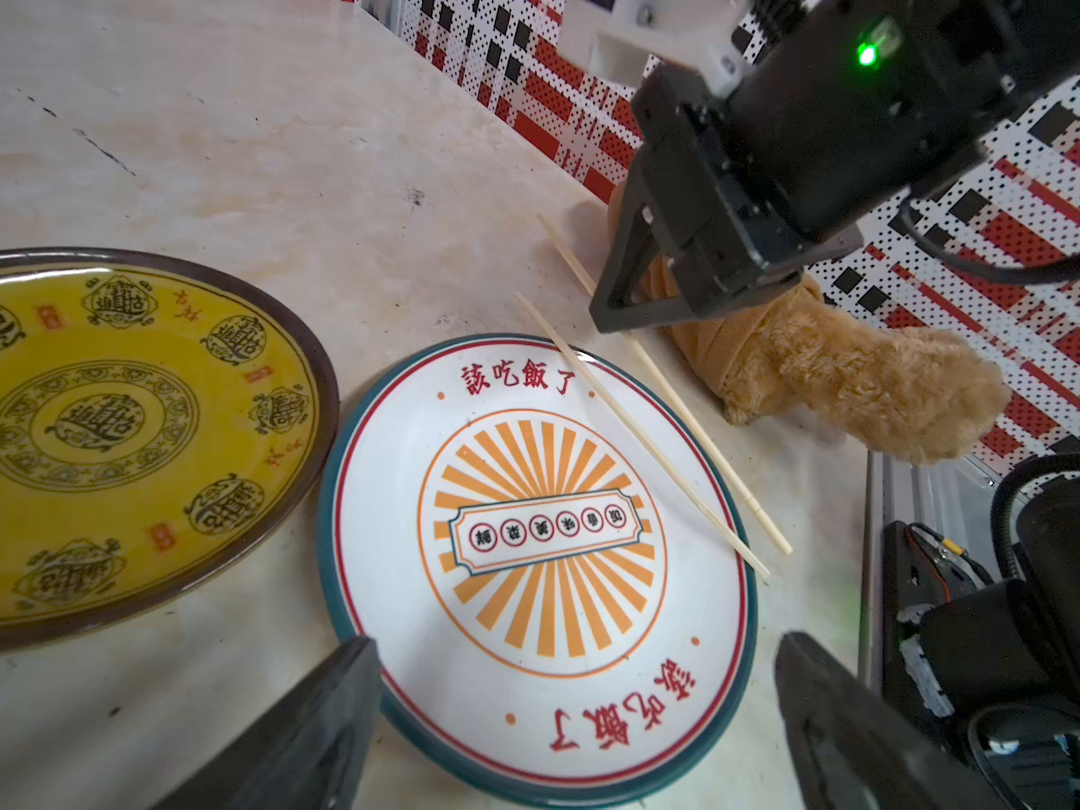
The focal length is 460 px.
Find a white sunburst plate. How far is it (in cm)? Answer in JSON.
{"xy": [411, 630], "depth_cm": 16.1}
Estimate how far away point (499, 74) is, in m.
0.554
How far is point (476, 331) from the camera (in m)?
0.282
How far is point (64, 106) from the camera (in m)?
0.251
